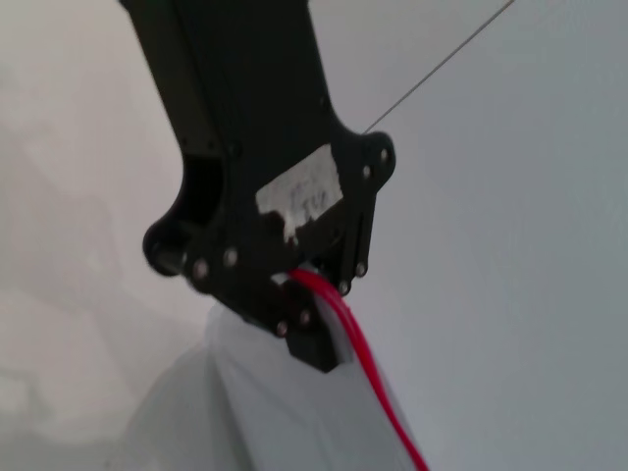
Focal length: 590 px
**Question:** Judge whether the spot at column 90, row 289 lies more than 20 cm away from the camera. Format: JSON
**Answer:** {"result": true}

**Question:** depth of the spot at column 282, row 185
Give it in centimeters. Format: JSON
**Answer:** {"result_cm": 17.1}

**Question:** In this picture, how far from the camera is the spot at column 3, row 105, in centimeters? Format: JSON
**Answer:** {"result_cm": 34.5}

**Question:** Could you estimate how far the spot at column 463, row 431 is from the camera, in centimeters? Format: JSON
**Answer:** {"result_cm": 38.6}

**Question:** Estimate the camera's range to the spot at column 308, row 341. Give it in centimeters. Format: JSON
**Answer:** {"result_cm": 20.6}

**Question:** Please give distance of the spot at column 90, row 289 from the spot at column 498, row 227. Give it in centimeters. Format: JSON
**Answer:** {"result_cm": 26.2}

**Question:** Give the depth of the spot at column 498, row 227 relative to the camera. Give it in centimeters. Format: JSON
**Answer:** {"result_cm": 40.5}

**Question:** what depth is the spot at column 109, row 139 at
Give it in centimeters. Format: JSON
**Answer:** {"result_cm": 37.4}

